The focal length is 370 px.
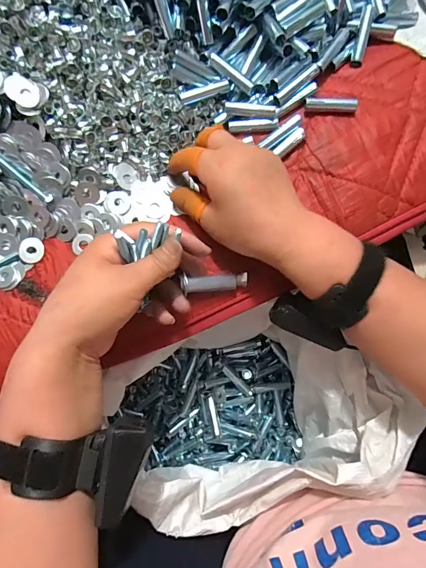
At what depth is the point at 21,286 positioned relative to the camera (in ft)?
1.101

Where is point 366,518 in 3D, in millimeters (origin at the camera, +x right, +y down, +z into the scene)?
(101, 154, 243)

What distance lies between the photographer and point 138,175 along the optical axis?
1.153ft

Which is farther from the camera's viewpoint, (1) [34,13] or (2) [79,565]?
(1) [34,13]

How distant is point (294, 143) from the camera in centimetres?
35.5

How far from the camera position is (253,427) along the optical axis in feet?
1.601

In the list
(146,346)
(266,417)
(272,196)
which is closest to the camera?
(272,196)

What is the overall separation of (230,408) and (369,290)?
0.287 meters

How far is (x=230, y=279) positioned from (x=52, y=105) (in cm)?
22.0

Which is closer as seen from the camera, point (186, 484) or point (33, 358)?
point (33, 358)

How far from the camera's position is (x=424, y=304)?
11.11 inches

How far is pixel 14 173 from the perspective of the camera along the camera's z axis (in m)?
0.331

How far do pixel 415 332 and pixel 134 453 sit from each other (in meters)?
0.222

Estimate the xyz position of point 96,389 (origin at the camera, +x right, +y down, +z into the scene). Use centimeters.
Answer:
(-8.6, 7.8, 27.5)

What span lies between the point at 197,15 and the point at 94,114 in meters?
0.128

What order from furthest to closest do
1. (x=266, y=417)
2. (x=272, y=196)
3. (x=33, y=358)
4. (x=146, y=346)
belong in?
(x=266, y=417)
(x=146, y=346)
(x=272, y=196)
(x=33, y=358)

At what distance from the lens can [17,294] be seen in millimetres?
334

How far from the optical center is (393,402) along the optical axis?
0.382 metres

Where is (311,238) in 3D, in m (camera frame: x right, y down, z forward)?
(0.077, -0.036, 0.289)

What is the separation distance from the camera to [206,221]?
1.034ft

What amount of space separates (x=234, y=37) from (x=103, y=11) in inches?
4.74

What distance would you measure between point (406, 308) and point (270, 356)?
0.263 meters

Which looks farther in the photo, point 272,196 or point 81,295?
point 272,196
